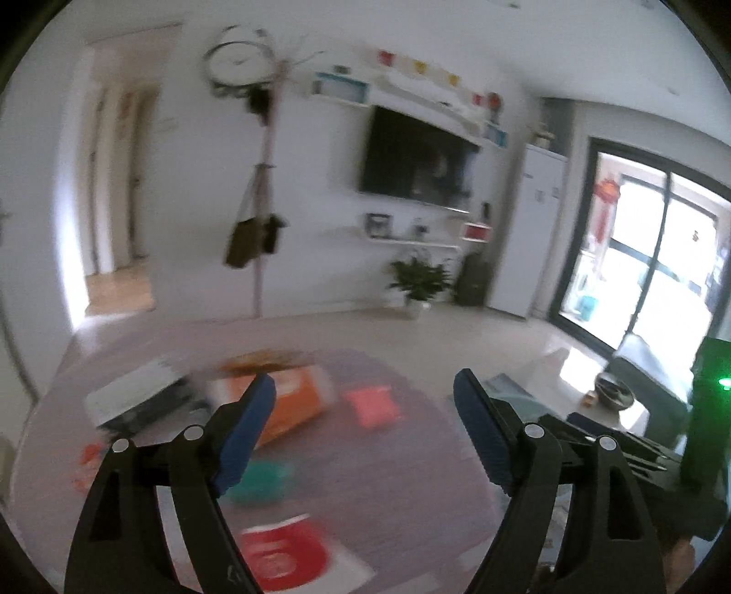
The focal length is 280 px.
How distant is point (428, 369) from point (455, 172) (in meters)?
1.530

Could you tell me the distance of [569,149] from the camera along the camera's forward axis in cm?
202.3

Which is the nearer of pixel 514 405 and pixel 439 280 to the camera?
pixel 514 405

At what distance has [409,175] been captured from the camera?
184.6 centimetres

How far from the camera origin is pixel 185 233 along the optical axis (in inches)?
54.18

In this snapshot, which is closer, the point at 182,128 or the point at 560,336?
the point at 182,128

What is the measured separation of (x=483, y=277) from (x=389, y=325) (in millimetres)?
1213

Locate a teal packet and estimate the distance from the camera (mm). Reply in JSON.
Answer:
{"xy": [258, 480], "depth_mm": 196}

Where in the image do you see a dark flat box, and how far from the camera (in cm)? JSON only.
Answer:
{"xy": [142, 402], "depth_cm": 21.6}

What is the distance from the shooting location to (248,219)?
138.1cm

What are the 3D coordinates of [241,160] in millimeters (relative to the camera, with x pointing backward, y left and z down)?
(-1351, 712, -819)

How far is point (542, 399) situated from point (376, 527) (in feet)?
3.212

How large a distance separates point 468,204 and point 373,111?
1159 mm

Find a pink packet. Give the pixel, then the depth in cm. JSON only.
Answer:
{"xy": [373, 405], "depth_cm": 30.9}

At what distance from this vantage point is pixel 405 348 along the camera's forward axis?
5.906 feet

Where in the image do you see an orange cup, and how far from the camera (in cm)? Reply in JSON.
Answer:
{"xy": [293, 407], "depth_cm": 26.1}

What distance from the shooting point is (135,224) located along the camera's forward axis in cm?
229.4

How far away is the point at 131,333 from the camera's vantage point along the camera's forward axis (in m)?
0.348

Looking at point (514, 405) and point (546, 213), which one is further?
point (546, 213)

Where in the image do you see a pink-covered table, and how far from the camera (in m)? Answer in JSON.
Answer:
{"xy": [411, 480], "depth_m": 0.239}

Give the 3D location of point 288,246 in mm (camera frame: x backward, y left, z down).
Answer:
(-1722, 496, -360)

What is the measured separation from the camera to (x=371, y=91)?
57.52 inches
